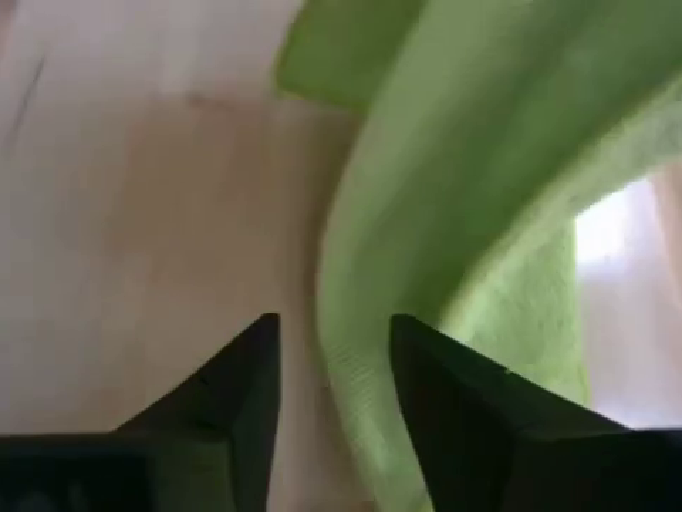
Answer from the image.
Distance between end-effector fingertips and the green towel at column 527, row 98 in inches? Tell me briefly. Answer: Around 2.5 inches, I'd say.
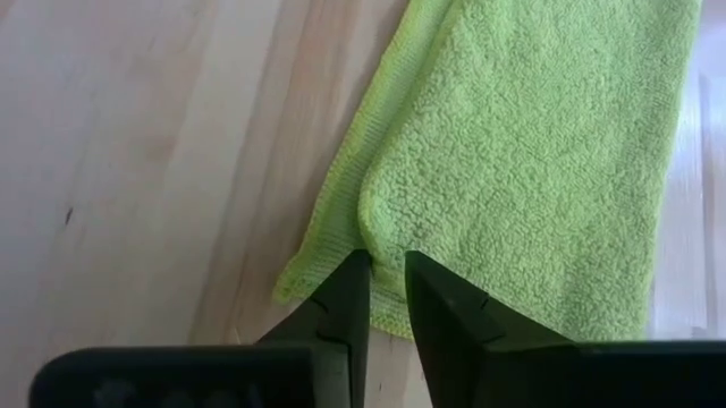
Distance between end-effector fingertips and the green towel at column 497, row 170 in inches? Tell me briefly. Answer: Around 2.1 inches, I'd say.
